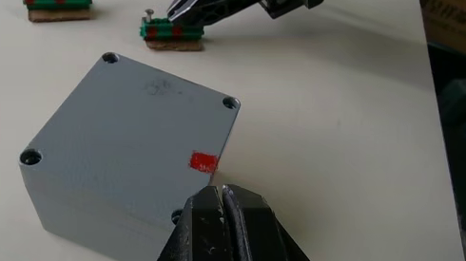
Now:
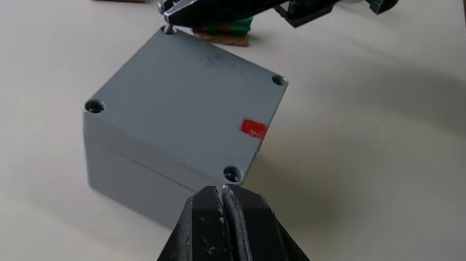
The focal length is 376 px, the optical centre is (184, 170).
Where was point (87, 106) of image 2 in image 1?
[23, 158]
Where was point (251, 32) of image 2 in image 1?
[205, 36]
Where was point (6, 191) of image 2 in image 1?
out of view
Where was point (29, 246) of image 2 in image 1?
out of view
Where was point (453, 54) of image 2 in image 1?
[411, 32]
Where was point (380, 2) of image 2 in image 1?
moved
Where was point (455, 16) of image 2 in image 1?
out of view
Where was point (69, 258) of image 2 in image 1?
out of view
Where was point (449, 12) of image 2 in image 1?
out of view
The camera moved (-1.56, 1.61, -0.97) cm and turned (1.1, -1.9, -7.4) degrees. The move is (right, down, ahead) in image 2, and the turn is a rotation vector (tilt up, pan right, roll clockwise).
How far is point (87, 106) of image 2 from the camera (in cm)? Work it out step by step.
Same point in image 1: (23, 158)
Lens distortion: small
Corrected for the turn = (23, 158) rotated by (-1.1, 1.9, 7.4) degrees = (40, 146)
Shift in x = 40 − 87 = -47 px
Pixels from centre = 40 − 184 = -144 px
Depth = (focal length × move right − pixels from centre × move ahead) / shift = (376 × (-1.56) − (-144) × (-0.97)) / (-47) = (-586.56 − 139.68) / (-47) = -726.24 / (-47) = 15.5 cm
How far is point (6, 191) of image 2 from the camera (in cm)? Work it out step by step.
Same point in image 1: out of view, so can't triangulate
Depth ≈ 18.8 cm
